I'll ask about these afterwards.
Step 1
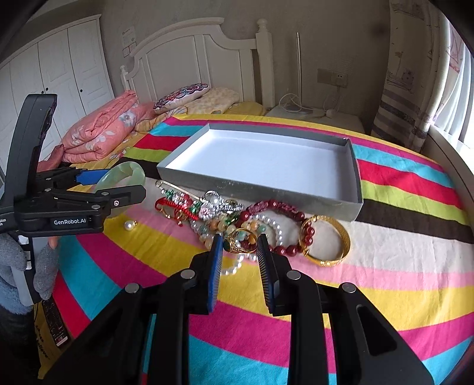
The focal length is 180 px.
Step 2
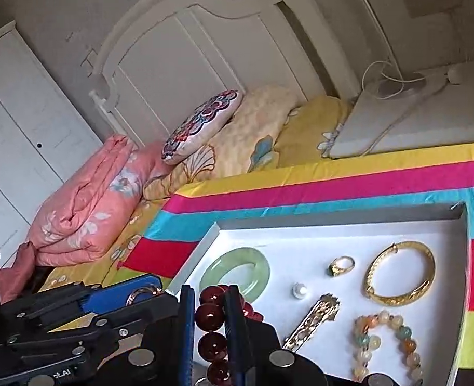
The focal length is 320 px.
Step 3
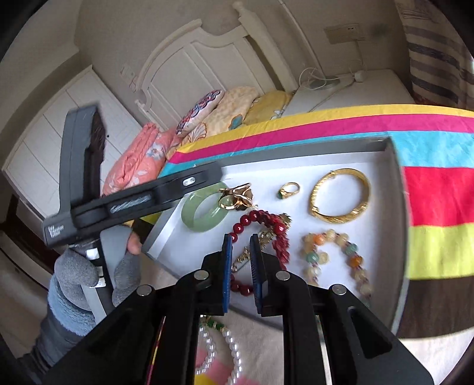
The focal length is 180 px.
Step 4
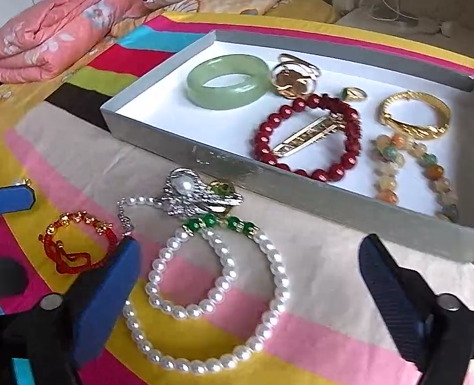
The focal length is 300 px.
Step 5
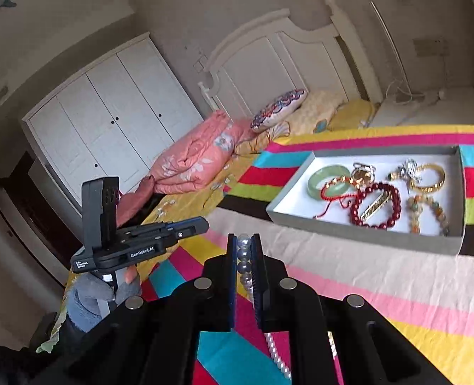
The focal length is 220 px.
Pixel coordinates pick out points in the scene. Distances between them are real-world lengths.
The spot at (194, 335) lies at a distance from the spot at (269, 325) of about 1.1 inches.
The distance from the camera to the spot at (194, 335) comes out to 2.2 inches.
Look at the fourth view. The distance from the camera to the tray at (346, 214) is 6.0 inches.
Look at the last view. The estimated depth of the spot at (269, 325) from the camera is 2.7 inches.
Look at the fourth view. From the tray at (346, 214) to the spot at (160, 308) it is 4.3 inches.
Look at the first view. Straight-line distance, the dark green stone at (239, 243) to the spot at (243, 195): 2.8 inches.
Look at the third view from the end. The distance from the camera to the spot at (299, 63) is 27.6 inches.
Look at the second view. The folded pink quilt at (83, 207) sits 43.5 inches from the camera.
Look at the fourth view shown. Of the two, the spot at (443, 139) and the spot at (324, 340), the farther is the spot at (443, 139).
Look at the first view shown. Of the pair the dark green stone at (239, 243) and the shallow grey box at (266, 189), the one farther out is the shallow grey box.
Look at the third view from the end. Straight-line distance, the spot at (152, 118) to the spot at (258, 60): 55.0 inches.
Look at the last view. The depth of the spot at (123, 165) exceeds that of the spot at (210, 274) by 77.3 inches.
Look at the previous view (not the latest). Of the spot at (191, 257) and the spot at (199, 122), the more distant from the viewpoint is the spot at (199, 122).
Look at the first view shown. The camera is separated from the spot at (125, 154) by 15.7 inches.
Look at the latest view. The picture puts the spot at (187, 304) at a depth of 2.6 inches.
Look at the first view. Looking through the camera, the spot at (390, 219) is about 7.1 inches away.
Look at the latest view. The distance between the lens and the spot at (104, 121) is 73.9 inches.
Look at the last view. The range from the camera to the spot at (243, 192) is 20.4 inches.
